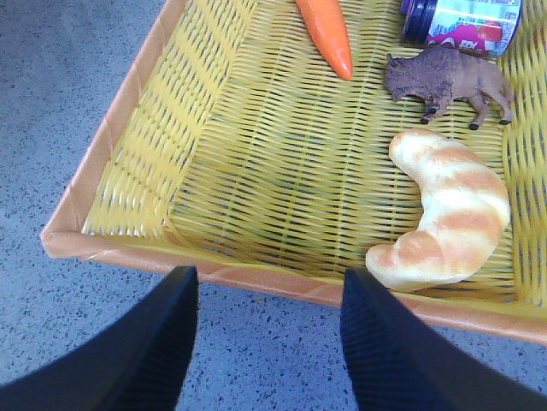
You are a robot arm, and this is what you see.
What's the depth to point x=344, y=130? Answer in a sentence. The camera sees point x=344, y=130 at a depth of 31.3 cm.
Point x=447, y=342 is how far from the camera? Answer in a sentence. Along the camera's viewing axis, point x=447, y=342 is 7.9 cm out.
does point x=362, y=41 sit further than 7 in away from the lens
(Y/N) Y
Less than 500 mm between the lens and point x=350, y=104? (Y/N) Y
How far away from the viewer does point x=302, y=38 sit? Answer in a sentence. Looking through the camera, point x=302, y=38 is about 35.5 cm away.
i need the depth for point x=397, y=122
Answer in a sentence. In this image, the depth of point x=397, y=122 is roughly 31.6 cm.
